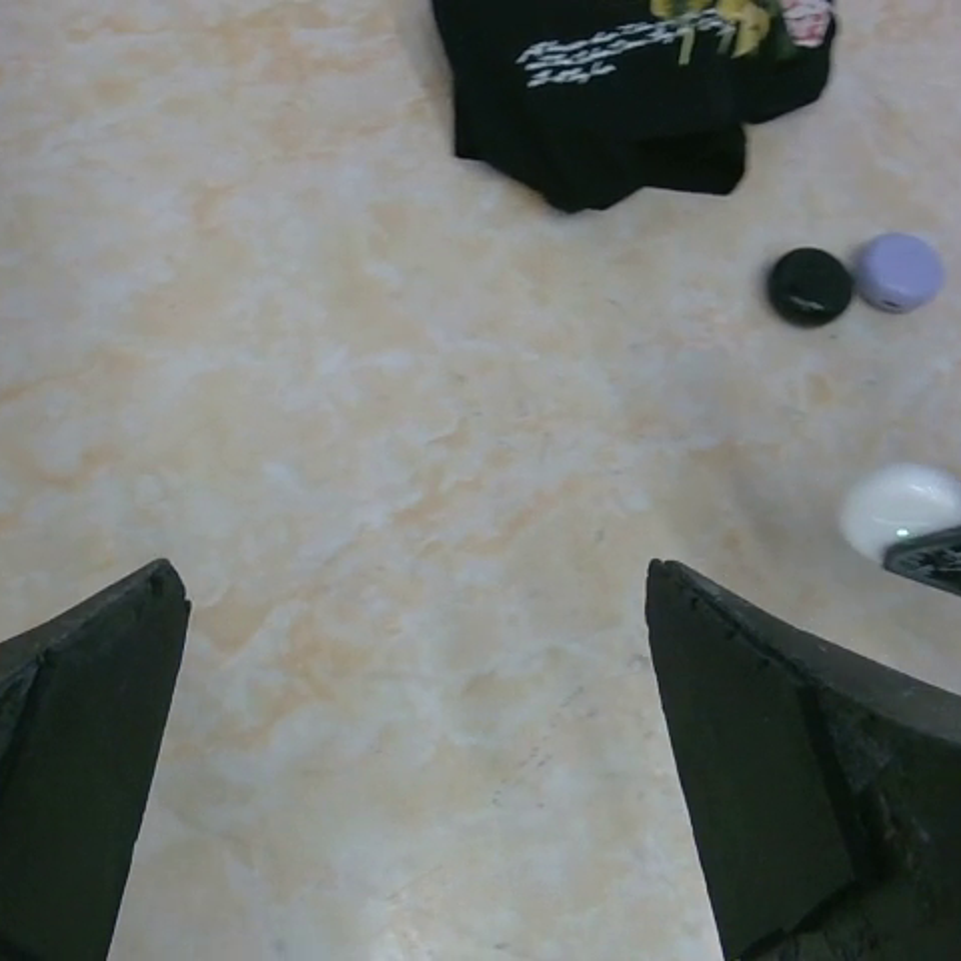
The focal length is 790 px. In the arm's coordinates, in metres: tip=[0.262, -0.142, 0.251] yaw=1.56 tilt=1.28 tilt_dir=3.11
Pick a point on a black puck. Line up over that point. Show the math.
Black puck: pixel (809, 281)
Where the gripper would land: (387, 721)
Gap right in the picture ≈ 0.238 m
Gap up in the picture ≈ 0.243 m
Picture right, in the arm's axes = (cos(yaw), sin(yaw)) = (cos(1.56), sin(1.56)) = (0.011, 1.000)
Picture up, in the arm's axes = (-sin(yaw), cos(yaw)) = (-1.000, 0.011)
Move = gap right × picture right + gap up × picture up = 0.238 × (0.011, 1.000) + 0.243 × (-1.000, 0.011) = (-0.240, 0.241) m
New position = tip + move = (0.262, -0.142) + (-0.240, 0.241) = (0.022, 0.099) m
Length of the move = √((-0.240)² + 0.241²) = 0.340 m
Lined up already (within 0.02 m)? 0.340 ≥ 0.02, so no
